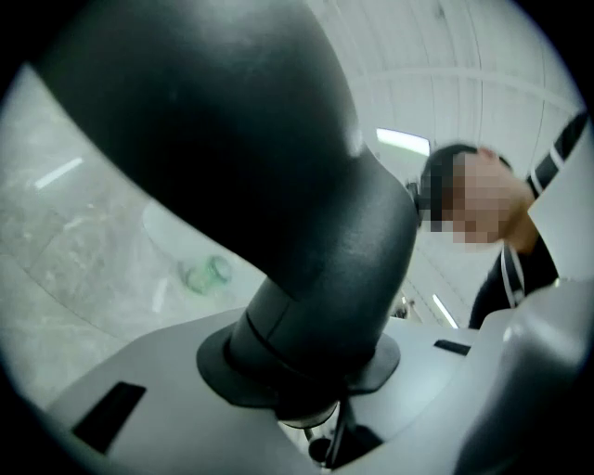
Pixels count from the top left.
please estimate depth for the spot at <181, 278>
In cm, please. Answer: 37 centimetres
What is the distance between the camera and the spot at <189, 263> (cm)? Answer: 43 centimetres
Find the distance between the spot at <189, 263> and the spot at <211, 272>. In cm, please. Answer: 12 centimetres
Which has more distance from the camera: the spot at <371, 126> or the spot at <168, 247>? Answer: the spot at <371, 126>
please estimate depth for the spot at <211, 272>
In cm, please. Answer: 40 centimetres
